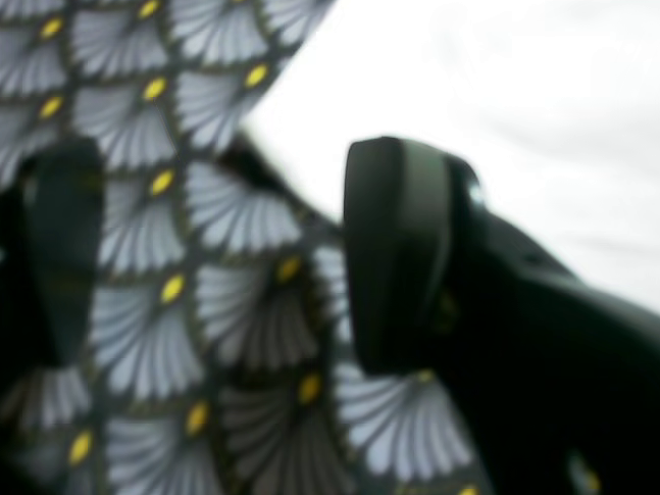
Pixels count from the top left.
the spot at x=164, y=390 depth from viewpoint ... 12 centimetres
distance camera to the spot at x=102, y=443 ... 12 centimetres
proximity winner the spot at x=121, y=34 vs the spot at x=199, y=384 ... The spot at x=199, y=384
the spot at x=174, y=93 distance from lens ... 14 centimetres
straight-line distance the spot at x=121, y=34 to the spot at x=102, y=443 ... 11 centimetres
